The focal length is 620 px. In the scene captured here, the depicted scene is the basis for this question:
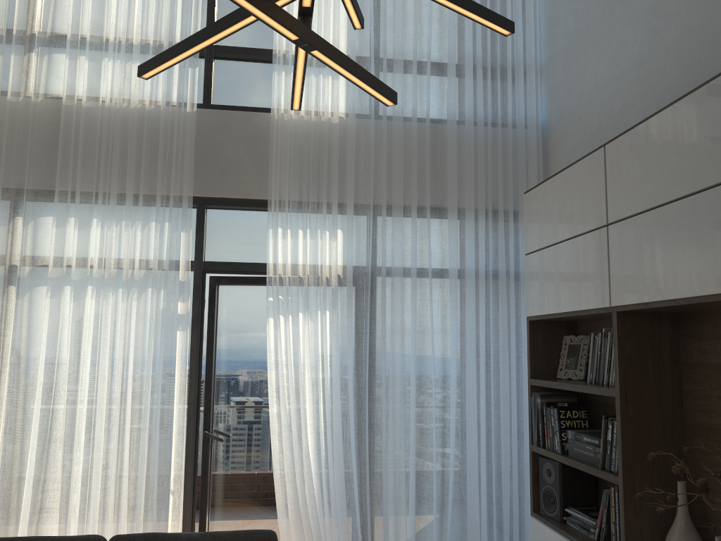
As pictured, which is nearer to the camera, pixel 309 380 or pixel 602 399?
pixel 602 399

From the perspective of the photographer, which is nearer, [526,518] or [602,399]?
[602,399]

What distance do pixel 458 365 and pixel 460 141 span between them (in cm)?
156

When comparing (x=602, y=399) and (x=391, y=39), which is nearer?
(x=602, y=399)

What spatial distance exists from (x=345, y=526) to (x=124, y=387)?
1.62m

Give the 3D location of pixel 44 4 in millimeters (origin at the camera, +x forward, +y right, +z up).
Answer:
(4065, -2061, 1730)

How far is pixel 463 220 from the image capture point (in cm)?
426

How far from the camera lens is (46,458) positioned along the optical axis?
150 inches

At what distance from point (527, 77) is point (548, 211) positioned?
138 cm

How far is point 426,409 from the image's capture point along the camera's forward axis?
13.3ft

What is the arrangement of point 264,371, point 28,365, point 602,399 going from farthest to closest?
point 264,371
point 28,365
point 602,399

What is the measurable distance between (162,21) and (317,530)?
3442 millimetres

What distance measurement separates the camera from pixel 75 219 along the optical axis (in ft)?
12.7

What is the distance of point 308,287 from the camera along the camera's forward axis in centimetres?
416

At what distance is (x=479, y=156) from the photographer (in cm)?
434

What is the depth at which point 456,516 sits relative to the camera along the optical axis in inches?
162

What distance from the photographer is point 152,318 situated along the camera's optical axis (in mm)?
3892

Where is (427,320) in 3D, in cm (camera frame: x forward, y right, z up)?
(413, 45, -33)

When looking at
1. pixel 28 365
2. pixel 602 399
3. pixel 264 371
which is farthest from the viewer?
pixel 264 371

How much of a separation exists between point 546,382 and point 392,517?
135 centimetres

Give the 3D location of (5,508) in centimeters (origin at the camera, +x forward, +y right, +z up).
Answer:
(362, -206, -138)

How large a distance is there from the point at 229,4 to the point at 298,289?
7.08ft

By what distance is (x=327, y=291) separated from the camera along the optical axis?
13.6 ft
